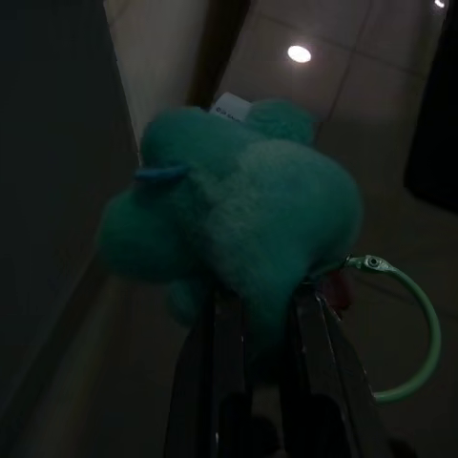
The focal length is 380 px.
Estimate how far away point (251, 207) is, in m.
0.091
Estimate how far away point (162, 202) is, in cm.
10.6
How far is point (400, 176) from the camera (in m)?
0.876
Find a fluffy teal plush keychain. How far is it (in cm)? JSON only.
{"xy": [232, 205], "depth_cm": 9.3}
